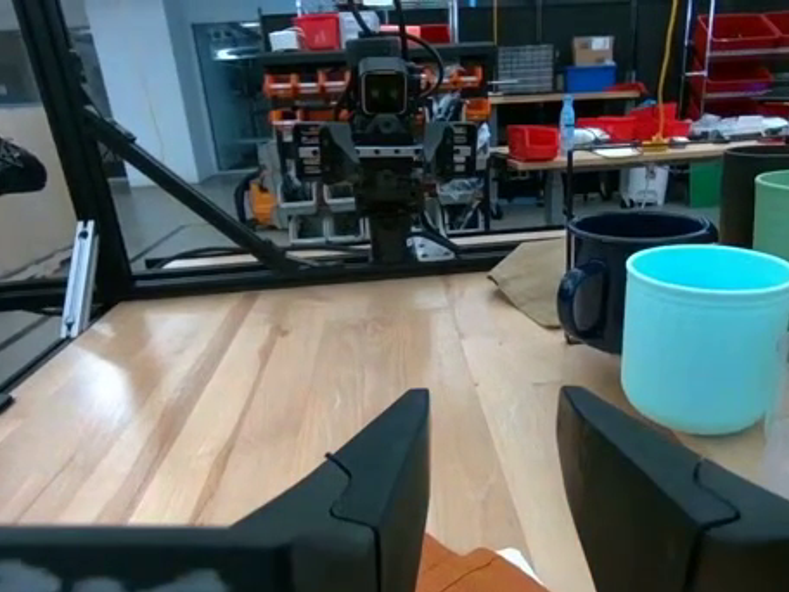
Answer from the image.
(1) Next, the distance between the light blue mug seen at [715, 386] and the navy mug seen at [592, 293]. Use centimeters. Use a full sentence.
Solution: Measured in 3D, the distance from the light blue mug seen at [715, 386] to the navy mug seen at [592, 293] is 12.6 cm.
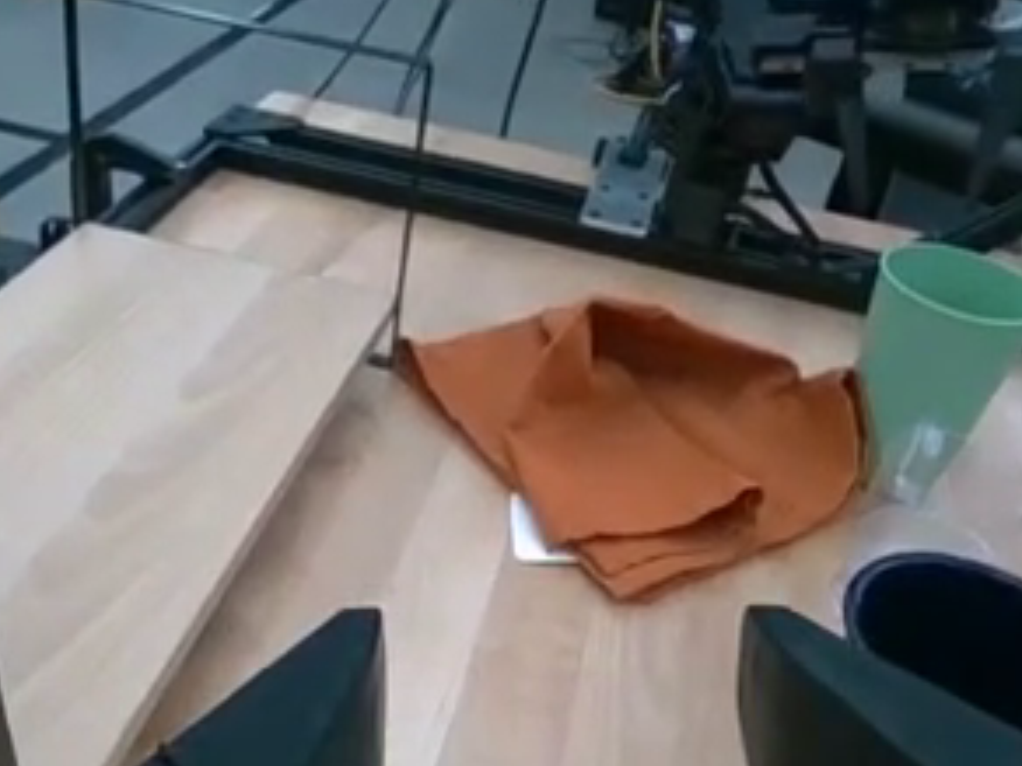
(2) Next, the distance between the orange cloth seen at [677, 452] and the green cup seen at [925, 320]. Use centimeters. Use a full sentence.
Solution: Measured in 3D, the distance from the orange cloth seen at [677, 452] to the green cup seen at [925, 320] is 14.3 cm.
